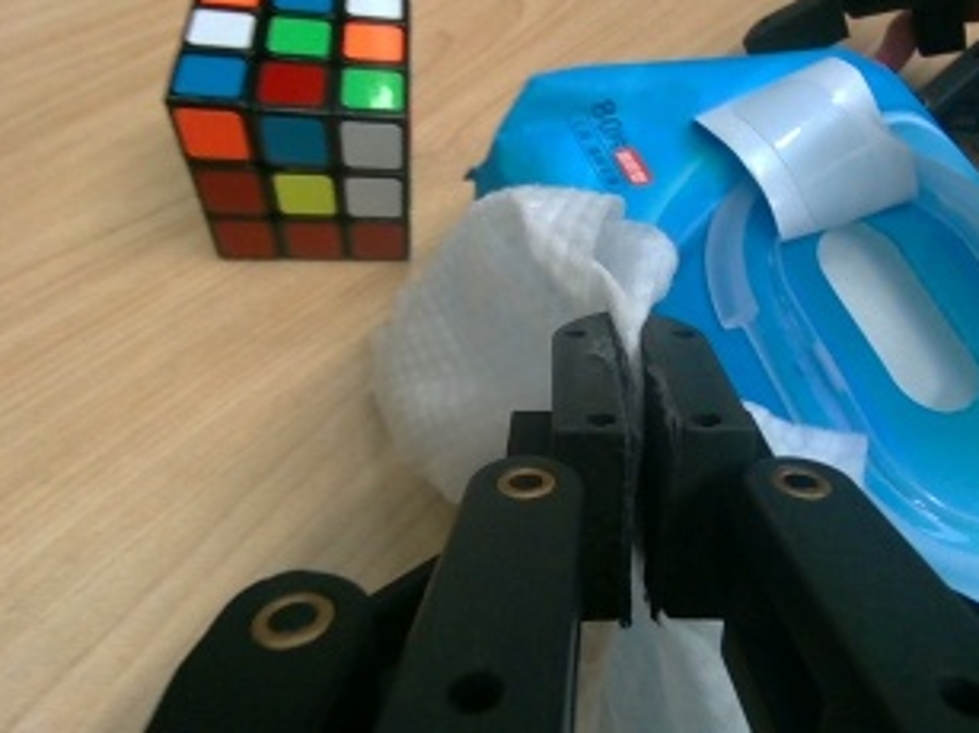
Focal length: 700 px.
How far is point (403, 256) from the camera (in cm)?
21.3
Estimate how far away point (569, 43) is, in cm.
29.0
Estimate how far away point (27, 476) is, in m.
0.163
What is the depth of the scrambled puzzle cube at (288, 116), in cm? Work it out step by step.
Actual size ≈ 5.4 cm
Endpoints: (170, 116), (406, 116)
Apparent size = 406 - 170 = 236 px
Depth = focal length · actual size / apparent size = 700 · 5.4 / 236 = 16.0 cm
